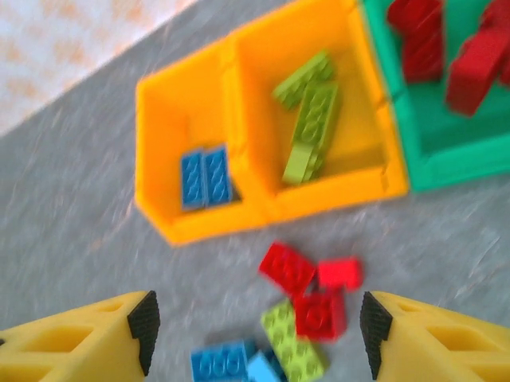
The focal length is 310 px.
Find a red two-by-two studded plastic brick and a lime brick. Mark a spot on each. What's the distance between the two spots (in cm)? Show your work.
Red two-by-two studded plastic brick: pixel (284, 266), depth: about 28.4 cm
Lime brick: pixel (305, 364), depth: about 25.4 cm
Offset across the image: about 7.5 cm
Depth offset = 28.4 - 25.4 = 3.0 cm
Total distance = sqrt(offset across the image^2 + depth offset^2) = sqrt(7.5^2 + 3.0^2) = 8.1 cm
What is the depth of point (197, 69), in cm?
32.4
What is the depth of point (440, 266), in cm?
24.5
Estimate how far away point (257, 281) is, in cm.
31.4
